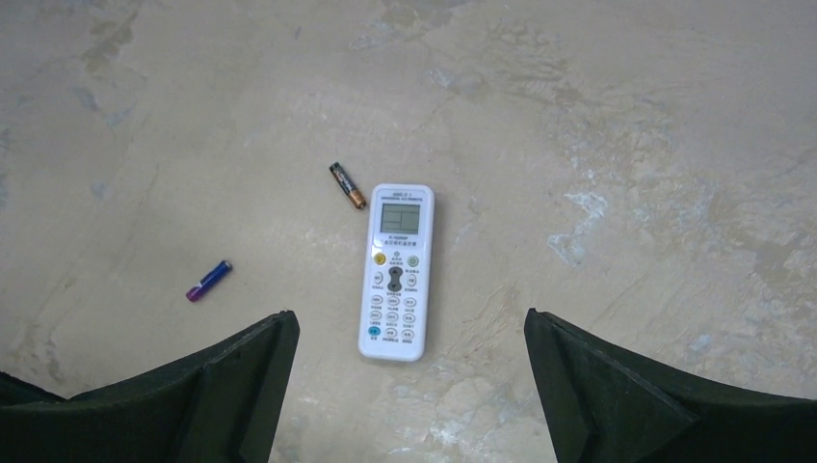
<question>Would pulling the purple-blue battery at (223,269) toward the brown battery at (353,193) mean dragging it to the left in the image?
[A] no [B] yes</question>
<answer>[A] no</answer>
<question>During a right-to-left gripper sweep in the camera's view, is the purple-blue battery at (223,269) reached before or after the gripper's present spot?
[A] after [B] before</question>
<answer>[A] after</answer>
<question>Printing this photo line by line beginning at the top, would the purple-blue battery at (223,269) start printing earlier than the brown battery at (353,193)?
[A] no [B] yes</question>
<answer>[A] no</answer>
